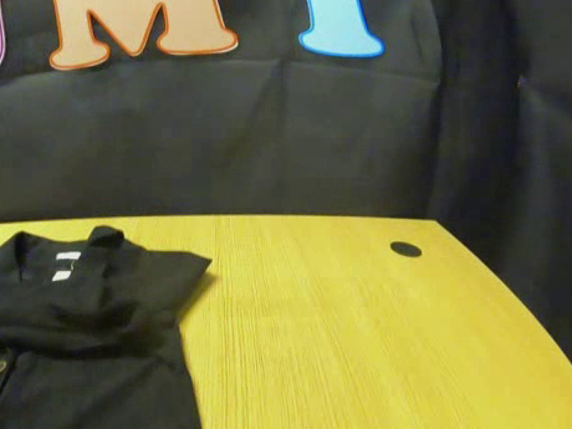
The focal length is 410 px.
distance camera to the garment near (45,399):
25.2 centimetres
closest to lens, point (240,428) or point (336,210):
point (240,428)
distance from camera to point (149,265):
51.4 centimetres
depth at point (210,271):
53.9 centimetres
